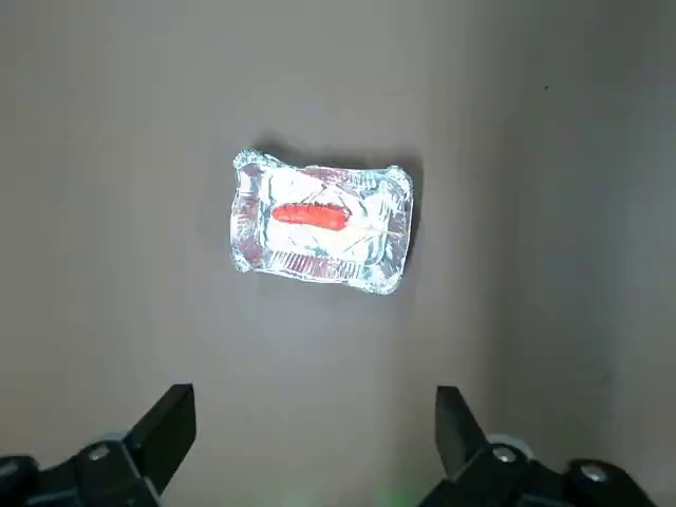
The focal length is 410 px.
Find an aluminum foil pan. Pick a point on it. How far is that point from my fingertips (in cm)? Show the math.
Where the fingertips would meet: at (318, 392), depth: about 15.6 cm
Aluminum foil pan: at (248, 175), depth: about 52.1 cm
Forward = object depth - fingertip depth = 52.1 - 15.6 = 36.5 cm
Right of the fingertips: about -10.8 cm
Down from the fingertips: about -15.7 cm
Straight-line distance = sqrt(forward^2 + right^2 + down^2) = sqrt(36.5^2 + (-10.8)^2 + (-15.7)^2) = 41.2 cm
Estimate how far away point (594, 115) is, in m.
0.49
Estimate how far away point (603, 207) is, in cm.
50.8
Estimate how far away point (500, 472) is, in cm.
8.9
